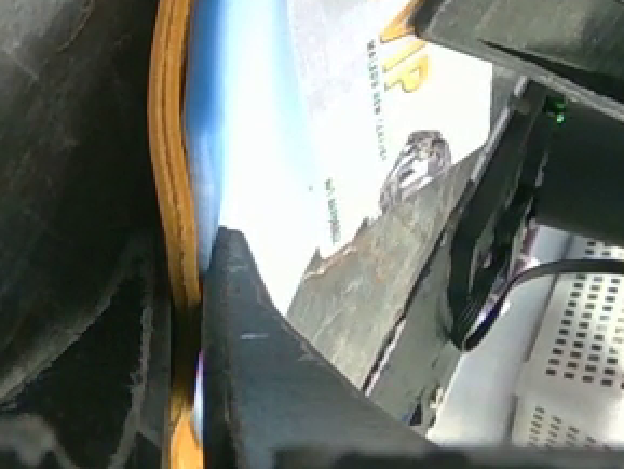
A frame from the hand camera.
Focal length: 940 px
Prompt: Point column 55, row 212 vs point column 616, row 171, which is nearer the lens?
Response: point column 55, row 212

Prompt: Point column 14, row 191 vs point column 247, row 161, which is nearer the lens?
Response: point column 14, row 191

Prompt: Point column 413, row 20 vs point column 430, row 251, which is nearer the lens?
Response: point column 413, row 20

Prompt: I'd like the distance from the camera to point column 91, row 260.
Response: 13.8 cm

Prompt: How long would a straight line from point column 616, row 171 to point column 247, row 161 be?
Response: 31.4 cm

